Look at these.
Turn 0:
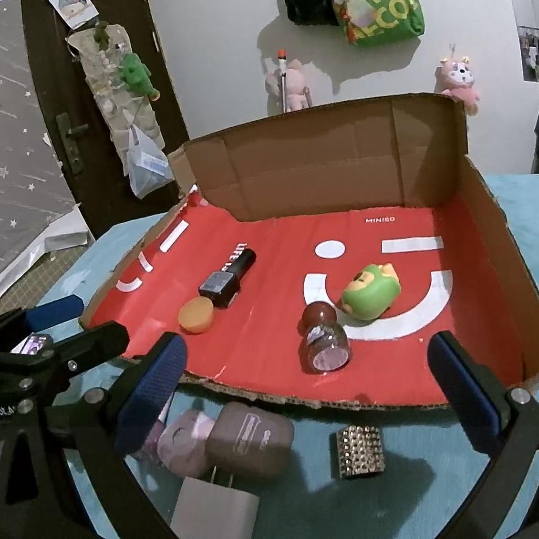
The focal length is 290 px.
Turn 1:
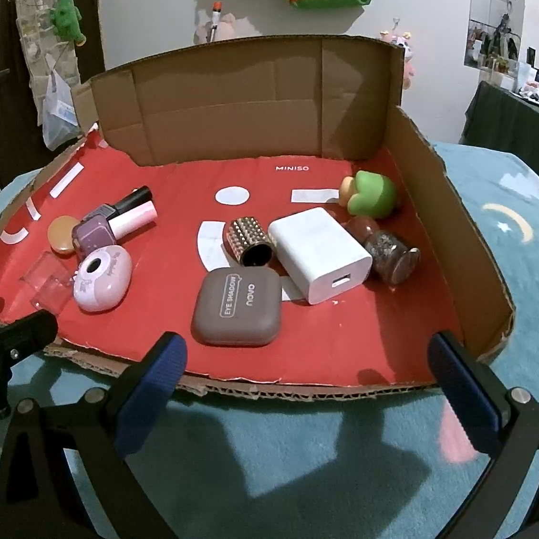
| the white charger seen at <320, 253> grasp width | 1.8 in |
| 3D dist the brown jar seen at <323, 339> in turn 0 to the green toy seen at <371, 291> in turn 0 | 1.9 in |
